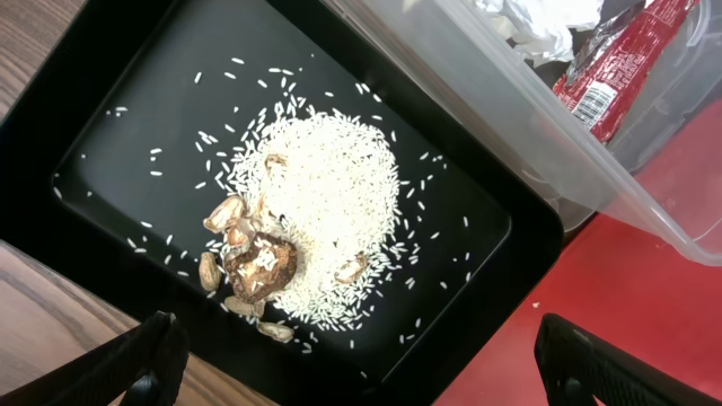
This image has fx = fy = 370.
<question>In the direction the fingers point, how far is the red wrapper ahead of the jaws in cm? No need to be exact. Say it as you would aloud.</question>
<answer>Sixteen centimetres</answer>
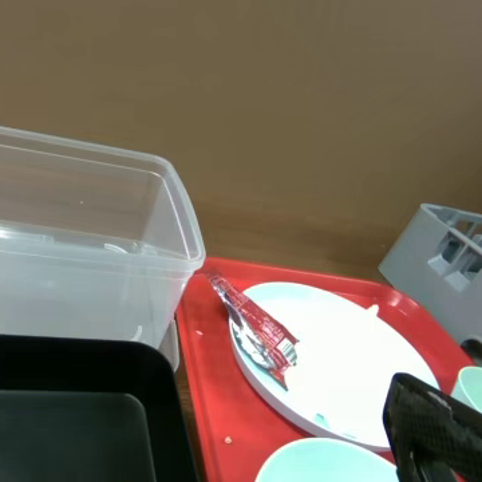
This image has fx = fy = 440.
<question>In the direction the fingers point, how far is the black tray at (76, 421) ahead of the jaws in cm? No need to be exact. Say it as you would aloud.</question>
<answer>Thirteen centimetres</answer>
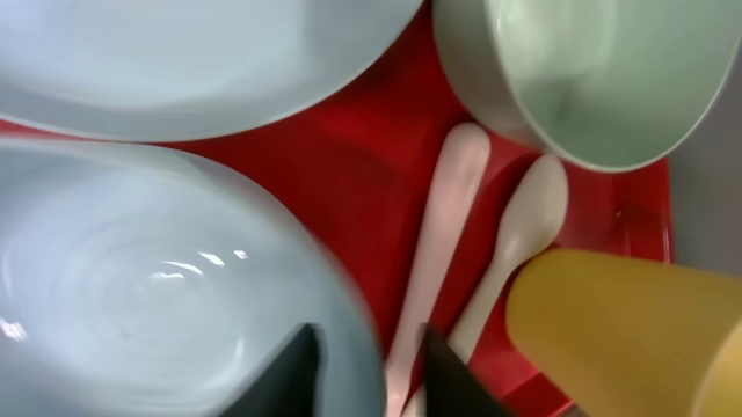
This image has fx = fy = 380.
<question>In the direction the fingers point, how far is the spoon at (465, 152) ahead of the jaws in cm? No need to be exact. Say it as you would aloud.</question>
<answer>Eight centimetres</answer>
